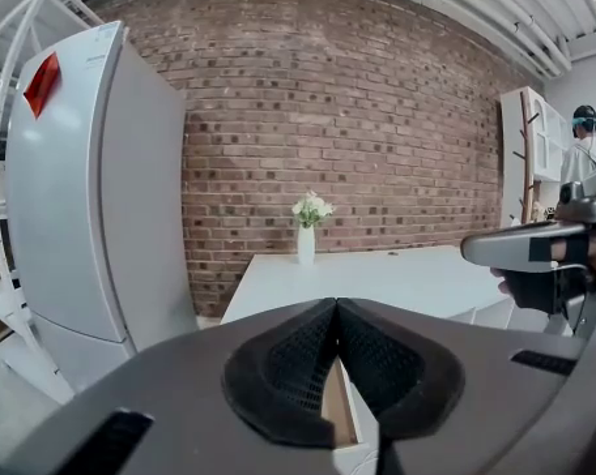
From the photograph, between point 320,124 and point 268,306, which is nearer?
point 268,306

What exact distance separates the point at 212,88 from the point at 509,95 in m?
2.04

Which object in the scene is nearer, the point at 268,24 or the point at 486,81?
the point at 268,24

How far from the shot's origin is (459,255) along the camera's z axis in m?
0.91

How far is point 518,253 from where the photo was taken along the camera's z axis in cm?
9.9

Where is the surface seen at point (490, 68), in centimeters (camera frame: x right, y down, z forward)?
(154.9, -137.1, 76.3)

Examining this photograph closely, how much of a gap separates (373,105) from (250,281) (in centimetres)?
105.6

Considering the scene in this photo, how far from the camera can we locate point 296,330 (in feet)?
0.28

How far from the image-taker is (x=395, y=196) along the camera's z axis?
1.00m

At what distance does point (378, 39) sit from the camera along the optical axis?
2.451 ft

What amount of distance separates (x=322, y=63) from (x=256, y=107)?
430mm

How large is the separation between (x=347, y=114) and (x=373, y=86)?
244mm

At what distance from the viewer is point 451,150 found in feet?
3.10

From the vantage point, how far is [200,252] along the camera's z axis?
3.401 feet

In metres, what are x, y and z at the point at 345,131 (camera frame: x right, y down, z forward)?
(0.233, -0.549, 0.900)

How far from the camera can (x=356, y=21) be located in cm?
71.3

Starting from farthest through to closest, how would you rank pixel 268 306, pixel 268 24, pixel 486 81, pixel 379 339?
pixel 486 81, pixel 268 24, pixel 268 306, pixel 379 339

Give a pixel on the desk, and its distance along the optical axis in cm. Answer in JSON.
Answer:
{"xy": [380, 273], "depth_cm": 80.0}
